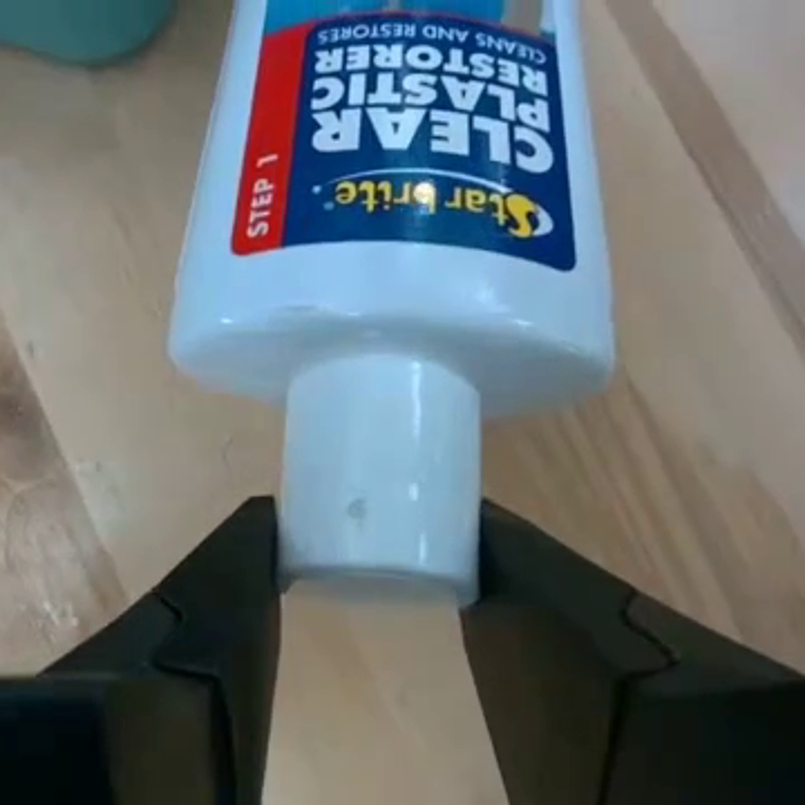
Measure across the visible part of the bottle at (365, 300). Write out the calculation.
Physical size: about 6.2 cm
Endpoints: (175, 300), (609, 300)
Apparent size = 609 - 175 = 434 px
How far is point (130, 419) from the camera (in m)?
0.175
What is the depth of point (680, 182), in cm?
18.9
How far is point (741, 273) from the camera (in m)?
0.186
